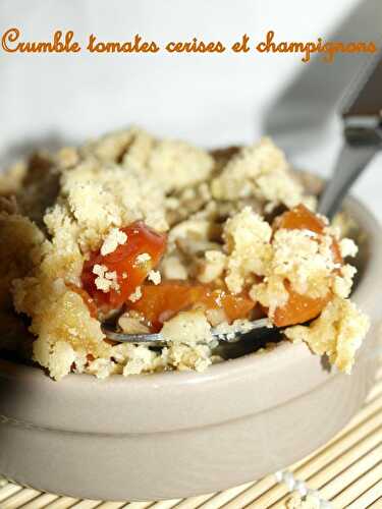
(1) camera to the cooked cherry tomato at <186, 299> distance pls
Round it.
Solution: 30 cm
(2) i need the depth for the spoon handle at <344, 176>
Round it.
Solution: 35 cm
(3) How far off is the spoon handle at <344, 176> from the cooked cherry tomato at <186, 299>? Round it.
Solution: 8 cm
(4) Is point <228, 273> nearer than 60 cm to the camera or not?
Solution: yes
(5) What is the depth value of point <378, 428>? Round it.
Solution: 32 cm
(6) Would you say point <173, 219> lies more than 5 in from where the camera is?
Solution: yes
